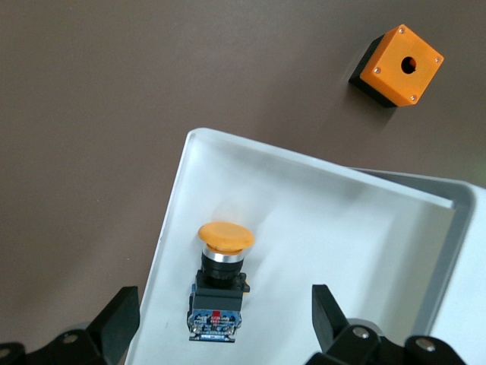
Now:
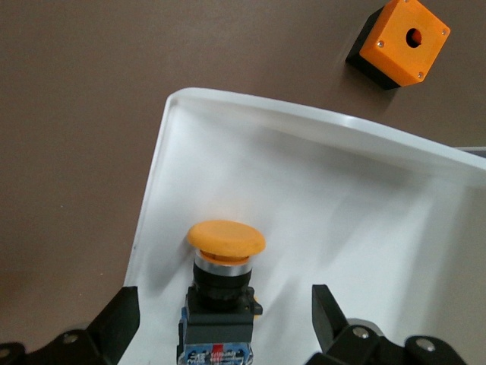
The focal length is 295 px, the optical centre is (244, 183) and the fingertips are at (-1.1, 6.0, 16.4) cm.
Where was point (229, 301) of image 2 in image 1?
[225, 280]
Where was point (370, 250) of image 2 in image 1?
[342, 251]
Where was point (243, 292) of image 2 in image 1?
[236, 275]
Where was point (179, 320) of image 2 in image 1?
[190, 294]
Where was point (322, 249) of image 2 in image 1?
[302, 247]
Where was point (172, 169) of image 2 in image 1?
[190, 183]
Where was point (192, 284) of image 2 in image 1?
[200, 267]
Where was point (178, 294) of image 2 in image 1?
[190, 274]
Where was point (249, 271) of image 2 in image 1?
[241, 260]
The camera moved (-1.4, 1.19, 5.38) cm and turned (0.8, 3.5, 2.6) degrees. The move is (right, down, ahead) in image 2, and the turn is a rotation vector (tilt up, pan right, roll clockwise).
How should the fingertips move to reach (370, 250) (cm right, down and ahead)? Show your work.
Same point in image 1: (342, 251)
Lens distortion: small
With the camera's turn undone = (342, 251) rotated by (-0.8, -3.5, -2.6) degrees = (326, 250)
Shift in x = 326 − 370 = -44 px
Pixels from centre = 326 − 244 = 82 px
Depth = (focal length × move right − pixels from centre × move ahead) / shift = (295 × (-1.4) − 82 × 5.38) / (-44) = (-413 − 441.16) / (-44) = -854.16 / (-44) = 19.4 cm
Right of the camera = (x − centre x) × depth / focal length = (370 − 244) × 19.4 / 295 = 8.3 cm
Down from the camera = (y − centre y) × depth / focal length = (250 − 183) × 19.4 / 295 = 4.4 cm
Offset = (right, down, depth) − fingertips = (8.3, 4.4, 19.4) − (-1.1, 6.0, 16.4) = (9.4, -1.6, 3.0) cm
Between the fingers? no
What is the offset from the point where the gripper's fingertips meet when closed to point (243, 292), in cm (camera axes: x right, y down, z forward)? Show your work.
Same point in image 1: (236, 275)
Lens distortion: small
With the camera's turn undone = (236, 275) rotated by (-0.8, -3.5, -2.6) degrees = (222, 281)
Shift in x = 222 − 243 = -21 px
Pixels from centre = 222 − 244 = -22 px
Depth = (focal length × move right − pixels from centre × move ahead) / shift = (295 × (-1.4) − (-22) × 5.38) / (-21) = (-413 − (-118.36)) / (-21) = -294.64 / (-21) = 14.0 cm
Right of the camera = (x − centre x) × depth / focal length = (243 − 244) × 14.0 / 295 = 0.0 cm
Down from the camera = (y − centre y) × depth / focal length = (292 − 183) × 14.0 / 295 = 5.2 cm
Offset = (right, down, depth) − fingertips = (0.0, 5.2, 14.0) − (-1.1, 6.0, 16.4) = (1.1, -0.8, -2.4) cm
Between the fingers? maybe
